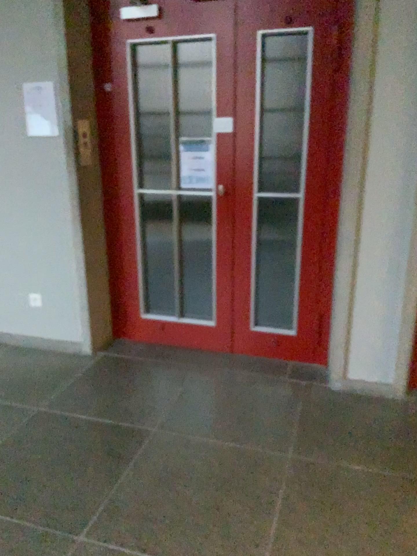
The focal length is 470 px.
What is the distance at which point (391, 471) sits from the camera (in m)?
2.05

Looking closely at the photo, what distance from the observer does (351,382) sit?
269 centimetres

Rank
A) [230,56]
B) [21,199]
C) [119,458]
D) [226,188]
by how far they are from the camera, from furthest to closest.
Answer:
[21,199] → [226,188] → [230,56] → [119,458]

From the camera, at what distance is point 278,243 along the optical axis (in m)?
2.84

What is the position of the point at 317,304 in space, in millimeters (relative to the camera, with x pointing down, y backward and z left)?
(197, -2873, -671)

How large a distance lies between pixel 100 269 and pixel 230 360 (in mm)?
1062

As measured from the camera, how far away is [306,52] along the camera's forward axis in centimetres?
249

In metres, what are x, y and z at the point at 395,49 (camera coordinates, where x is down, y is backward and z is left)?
(-1.03, -2.19, -0.87)

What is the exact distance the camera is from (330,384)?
2.72 m

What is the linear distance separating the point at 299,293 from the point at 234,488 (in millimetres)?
1288

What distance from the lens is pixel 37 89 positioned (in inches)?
109

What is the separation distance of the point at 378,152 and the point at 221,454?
164 cm

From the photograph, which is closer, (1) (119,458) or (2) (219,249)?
(1) (119,458)

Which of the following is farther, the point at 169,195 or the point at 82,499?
the point at 169,195

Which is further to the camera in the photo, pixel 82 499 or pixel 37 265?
pixel 37 265

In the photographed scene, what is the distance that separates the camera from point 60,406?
2.54m

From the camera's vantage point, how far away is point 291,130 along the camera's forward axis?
2.66m

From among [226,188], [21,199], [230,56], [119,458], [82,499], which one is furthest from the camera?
[21,199]

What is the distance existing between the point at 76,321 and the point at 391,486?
2106 millimetres

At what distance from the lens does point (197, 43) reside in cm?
266

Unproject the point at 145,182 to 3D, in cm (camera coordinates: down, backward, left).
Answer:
(-58, -305, 40)

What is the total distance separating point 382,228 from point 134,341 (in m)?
1.81

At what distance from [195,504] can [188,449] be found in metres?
0.34
